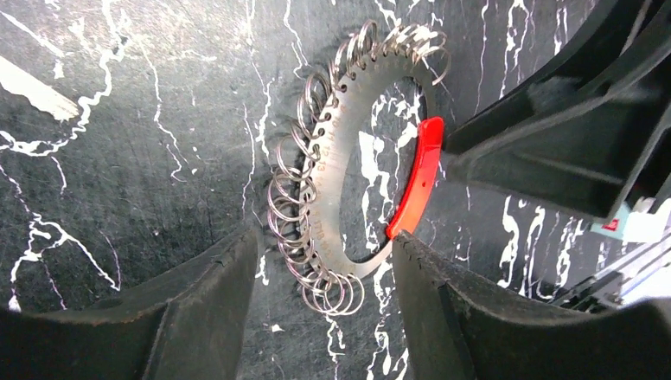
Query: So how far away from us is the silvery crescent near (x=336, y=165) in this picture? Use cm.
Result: It's about 19.5 cm away.
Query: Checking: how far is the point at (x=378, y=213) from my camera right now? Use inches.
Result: Maybe 8.7 in.
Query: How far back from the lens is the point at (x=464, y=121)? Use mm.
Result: Estimated at 248 mm.
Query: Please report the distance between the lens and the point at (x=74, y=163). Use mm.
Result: About 131 mm.
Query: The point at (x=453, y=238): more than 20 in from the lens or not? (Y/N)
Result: N
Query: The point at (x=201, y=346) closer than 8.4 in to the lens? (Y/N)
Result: Y
